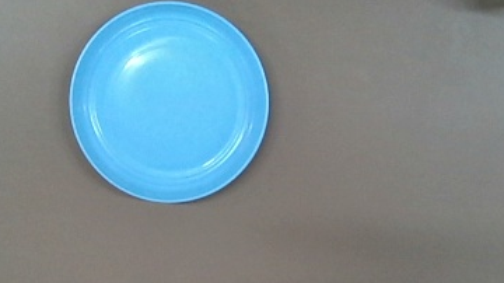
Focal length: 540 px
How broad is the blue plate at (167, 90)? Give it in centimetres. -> roughly 19.9 centimetres
